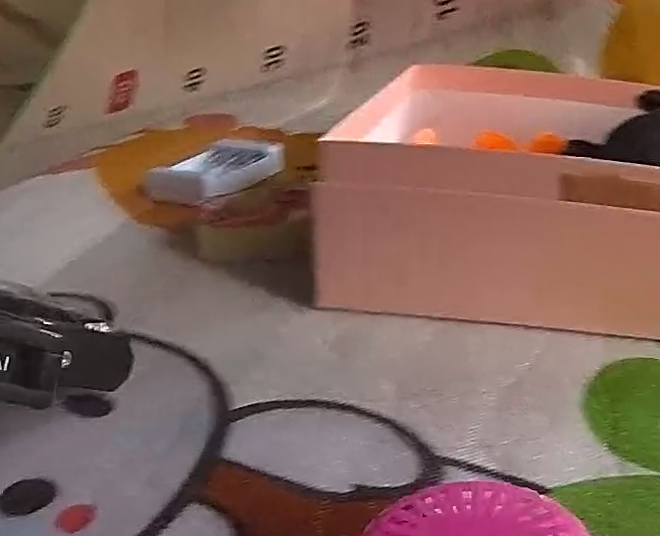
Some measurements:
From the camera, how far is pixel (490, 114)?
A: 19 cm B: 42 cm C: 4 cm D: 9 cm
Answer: B: 42 cm
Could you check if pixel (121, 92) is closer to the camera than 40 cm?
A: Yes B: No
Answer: B: No
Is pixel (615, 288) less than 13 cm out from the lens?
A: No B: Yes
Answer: A: No
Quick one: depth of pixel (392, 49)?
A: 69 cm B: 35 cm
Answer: A: 69 cm
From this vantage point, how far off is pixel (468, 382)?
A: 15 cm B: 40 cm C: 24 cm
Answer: C: 24 cm
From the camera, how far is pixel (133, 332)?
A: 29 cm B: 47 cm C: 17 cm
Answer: A: 29 cm
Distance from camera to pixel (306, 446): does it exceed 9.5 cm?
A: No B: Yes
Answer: B: Yes
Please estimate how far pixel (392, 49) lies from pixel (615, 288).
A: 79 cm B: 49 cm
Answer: B: 49 cm
